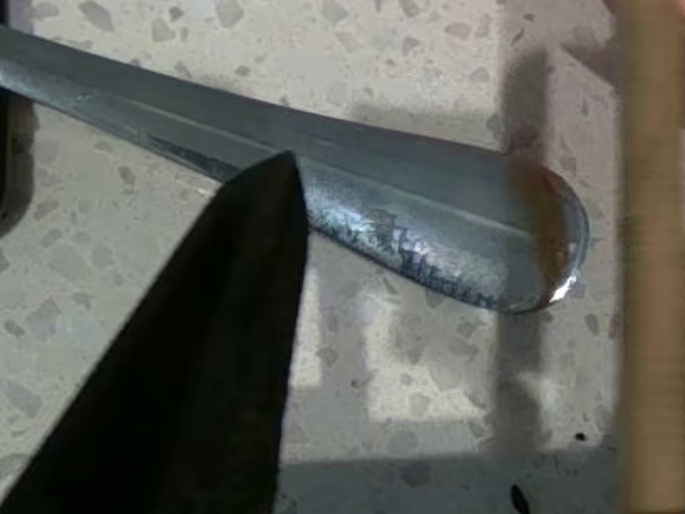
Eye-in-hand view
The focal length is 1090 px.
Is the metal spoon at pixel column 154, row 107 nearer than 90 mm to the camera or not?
No
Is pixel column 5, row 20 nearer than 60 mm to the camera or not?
No
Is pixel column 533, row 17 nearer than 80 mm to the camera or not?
No
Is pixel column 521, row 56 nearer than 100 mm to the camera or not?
No
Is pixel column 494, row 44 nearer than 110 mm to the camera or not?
No
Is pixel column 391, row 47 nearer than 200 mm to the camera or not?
Yes
